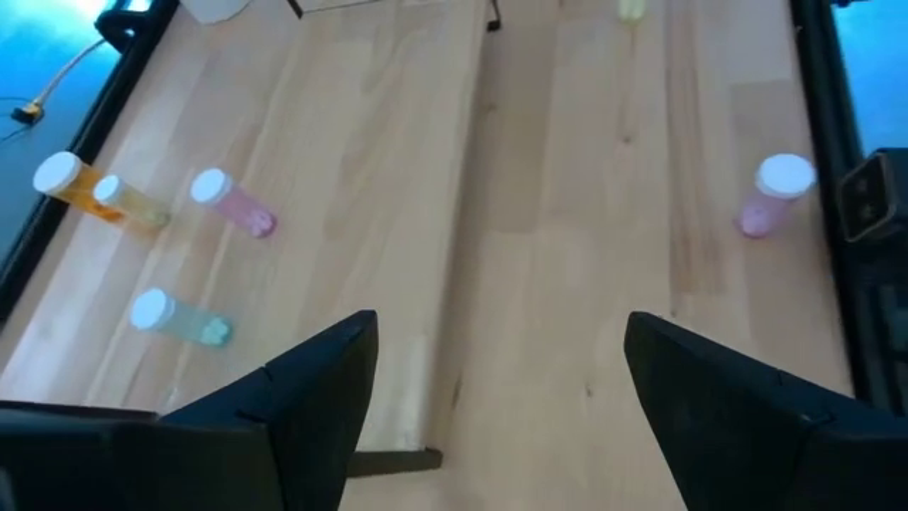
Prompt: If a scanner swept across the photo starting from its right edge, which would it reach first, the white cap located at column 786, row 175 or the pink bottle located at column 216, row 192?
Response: The white cap

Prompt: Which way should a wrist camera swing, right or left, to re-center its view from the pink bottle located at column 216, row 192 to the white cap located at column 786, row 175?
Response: Right

